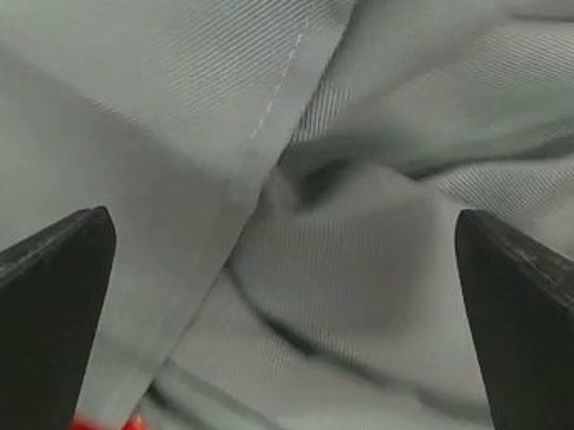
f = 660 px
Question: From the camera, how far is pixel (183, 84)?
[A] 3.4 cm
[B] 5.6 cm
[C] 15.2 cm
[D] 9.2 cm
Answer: C

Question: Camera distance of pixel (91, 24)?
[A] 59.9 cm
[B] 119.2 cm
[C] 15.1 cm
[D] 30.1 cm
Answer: C

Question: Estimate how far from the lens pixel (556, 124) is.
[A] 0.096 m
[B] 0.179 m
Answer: B

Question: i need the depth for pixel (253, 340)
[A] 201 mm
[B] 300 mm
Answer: A

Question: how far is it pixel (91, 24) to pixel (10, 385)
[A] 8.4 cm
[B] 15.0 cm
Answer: A

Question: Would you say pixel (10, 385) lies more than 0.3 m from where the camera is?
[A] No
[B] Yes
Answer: A

